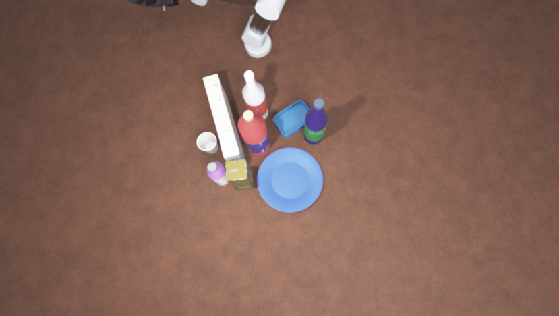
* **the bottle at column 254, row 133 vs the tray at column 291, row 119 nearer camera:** The bottle
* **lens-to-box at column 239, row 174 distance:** 107cm
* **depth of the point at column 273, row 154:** 126cm
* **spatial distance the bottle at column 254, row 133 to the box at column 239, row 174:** 14cm
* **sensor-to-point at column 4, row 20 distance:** 149cm
